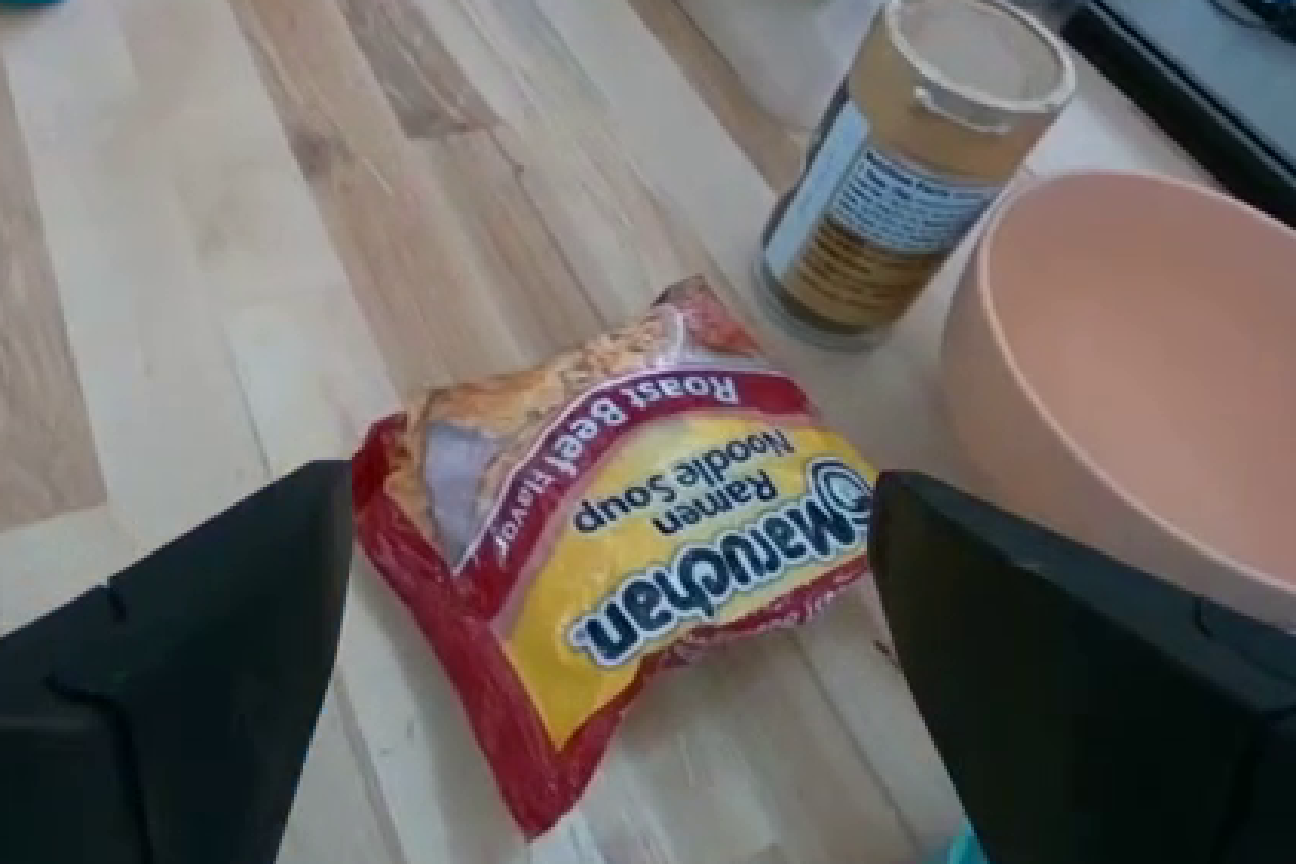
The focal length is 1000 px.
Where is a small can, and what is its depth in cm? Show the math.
Location: (896, 157)
Edges: (782, 308), (1012, 6)
Span in the image = √((1012 - 782)² + (308 - 6)²) = 380 px
True span ≈ 11.7 cm
Depth = focal length · true span / span in the image = 1000 · 11.7 / 380 = 30.8 cm
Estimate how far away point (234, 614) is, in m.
0.073
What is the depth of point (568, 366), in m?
0.270
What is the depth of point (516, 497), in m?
0.240
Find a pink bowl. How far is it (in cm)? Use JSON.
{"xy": [1202, 396], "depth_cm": 33.4}
